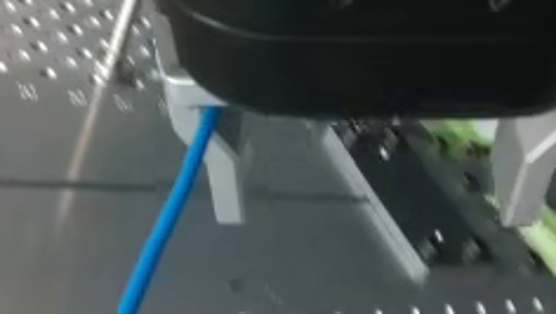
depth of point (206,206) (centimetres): 29
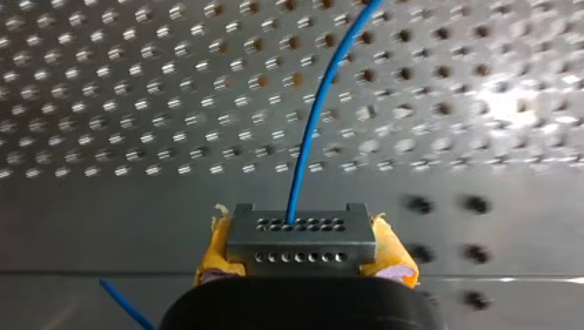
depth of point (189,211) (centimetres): 26
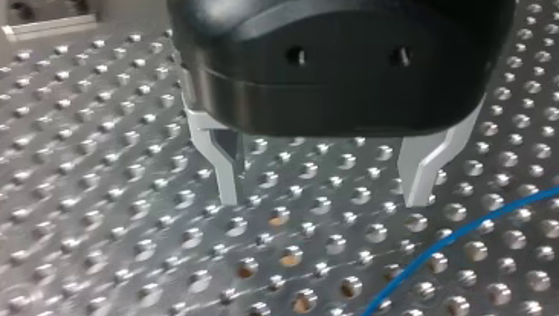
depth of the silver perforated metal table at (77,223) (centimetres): 21
